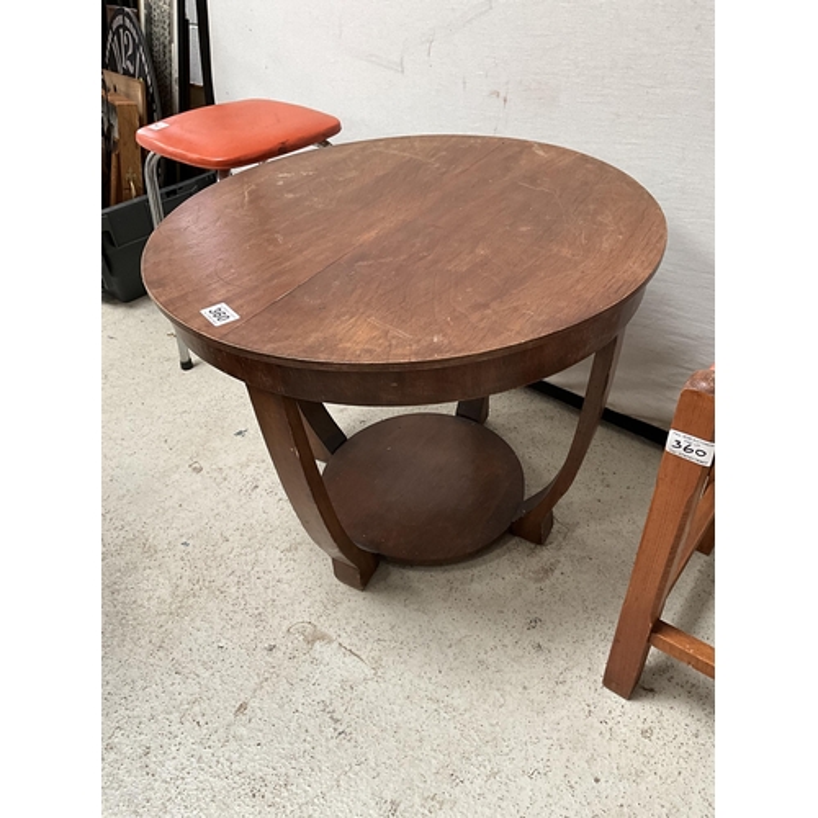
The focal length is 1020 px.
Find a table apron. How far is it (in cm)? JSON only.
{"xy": [417, 375], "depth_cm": 119.9}
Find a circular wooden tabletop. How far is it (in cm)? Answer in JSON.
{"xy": [408, 264], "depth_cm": 133.9}
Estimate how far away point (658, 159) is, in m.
1.669
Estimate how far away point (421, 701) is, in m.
1.501
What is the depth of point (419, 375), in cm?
119.9
